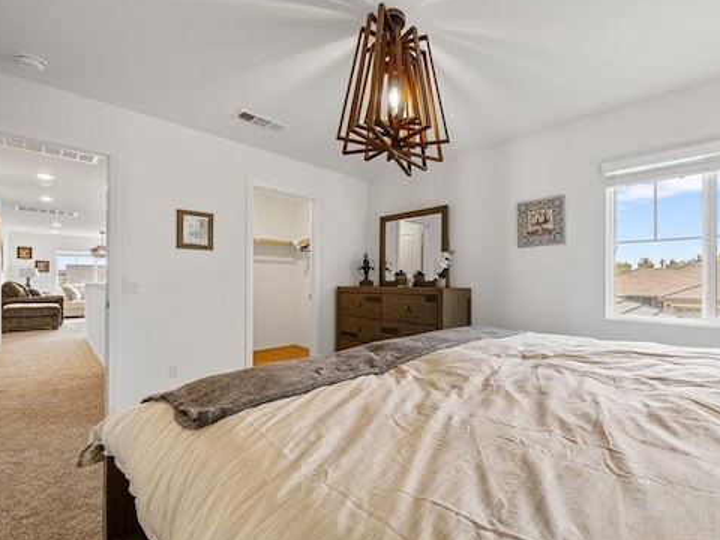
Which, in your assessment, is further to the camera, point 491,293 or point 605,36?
point 491,293

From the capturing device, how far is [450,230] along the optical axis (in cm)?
376

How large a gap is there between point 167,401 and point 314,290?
3.23m

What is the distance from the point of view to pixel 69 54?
2432mm

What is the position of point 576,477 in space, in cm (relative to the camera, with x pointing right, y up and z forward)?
(38, -36, 60)

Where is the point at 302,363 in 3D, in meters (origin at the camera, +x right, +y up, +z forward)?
(-0.20, -0.34, 1.35)

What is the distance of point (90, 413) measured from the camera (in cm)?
323

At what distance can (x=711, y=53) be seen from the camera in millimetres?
1972

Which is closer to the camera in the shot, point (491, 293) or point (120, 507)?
point (120, 507)

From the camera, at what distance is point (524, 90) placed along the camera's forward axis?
250cm

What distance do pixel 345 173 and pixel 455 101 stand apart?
2.01m

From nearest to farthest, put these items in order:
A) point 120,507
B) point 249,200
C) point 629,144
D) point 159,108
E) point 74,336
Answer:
1. point 120,507
2. point 629,144
3. point 159,108
4. point 249,200
5. point 74,336

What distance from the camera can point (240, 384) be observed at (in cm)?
111

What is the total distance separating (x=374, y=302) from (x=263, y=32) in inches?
99.7

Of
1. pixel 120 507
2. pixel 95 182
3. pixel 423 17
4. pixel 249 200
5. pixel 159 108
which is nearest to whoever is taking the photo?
pixel 120 507

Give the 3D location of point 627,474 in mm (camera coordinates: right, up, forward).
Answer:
(465, -354, 589)

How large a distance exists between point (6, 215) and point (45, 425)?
8.03 meters

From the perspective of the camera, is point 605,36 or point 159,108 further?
point 159,108

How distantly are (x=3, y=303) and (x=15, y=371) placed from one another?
4.64 m

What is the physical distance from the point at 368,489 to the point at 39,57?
313 centimetres

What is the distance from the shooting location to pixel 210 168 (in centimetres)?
357

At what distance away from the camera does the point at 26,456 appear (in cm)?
247

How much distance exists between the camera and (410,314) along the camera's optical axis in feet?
11.5
